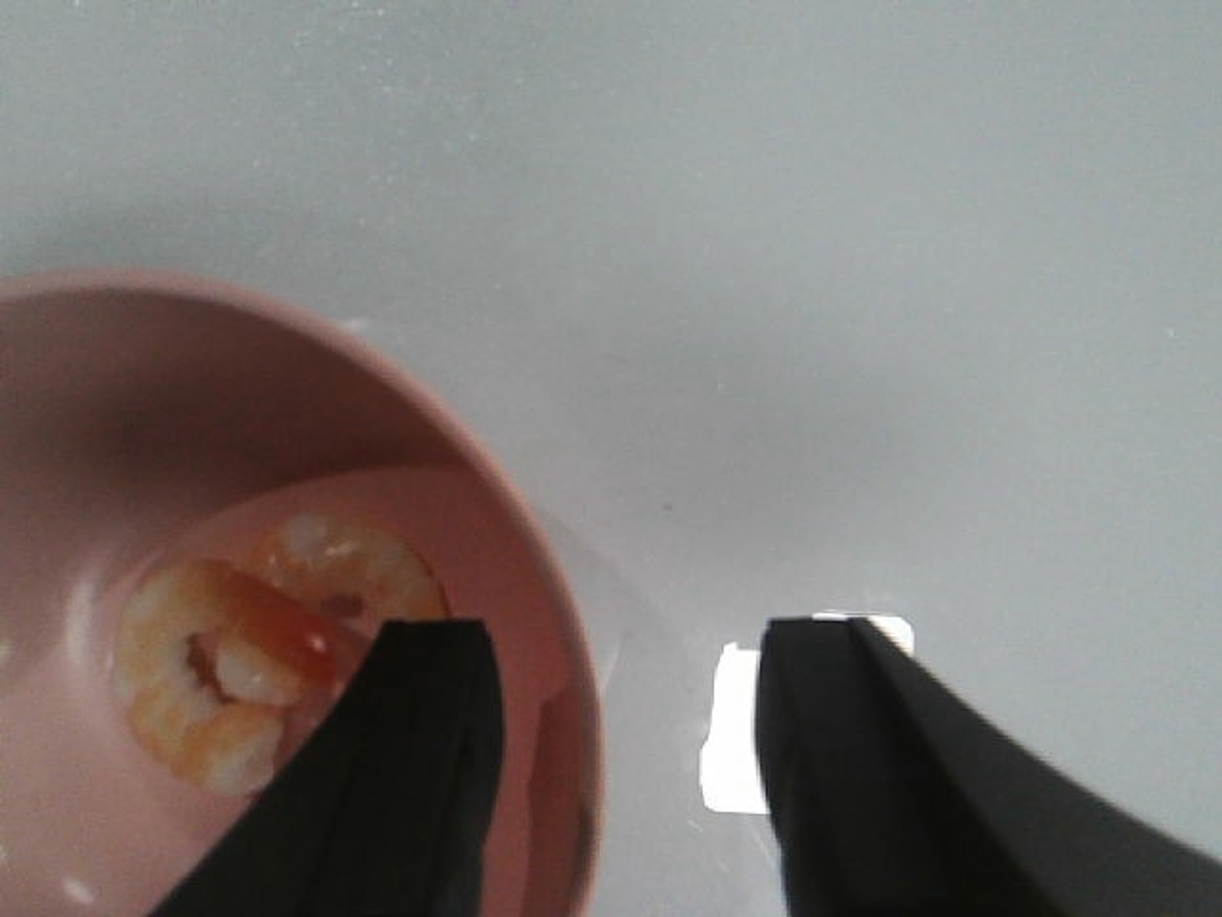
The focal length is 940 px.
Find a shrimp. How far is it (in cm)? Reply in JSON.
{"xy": [205, 717], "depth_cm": 17.5}
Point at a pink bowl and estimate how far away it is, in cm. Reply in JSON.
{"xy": [180, 411], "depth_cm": 16.4}
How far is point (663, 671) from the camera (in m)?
0.19
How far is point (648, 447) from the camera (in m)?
0.19
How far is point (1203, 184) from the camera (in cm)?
18.6
